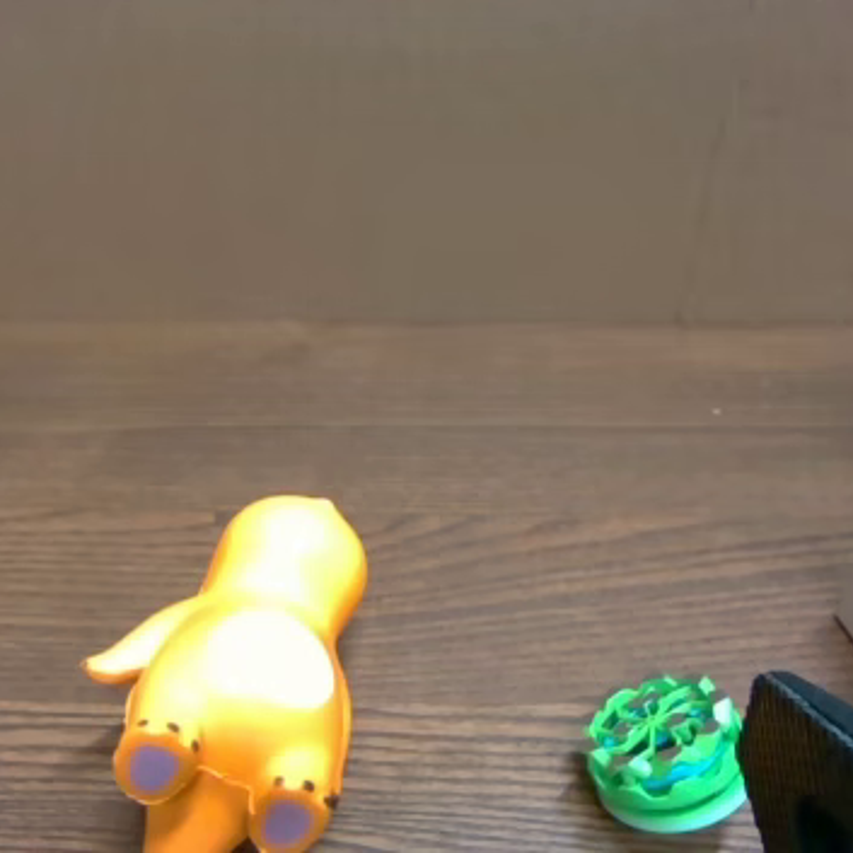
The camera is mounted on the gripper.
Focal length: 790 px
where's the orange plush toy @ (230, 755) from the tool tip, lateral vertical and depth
0.036 metres left, 0.100 metres down and 0.078 metres forward to get there.

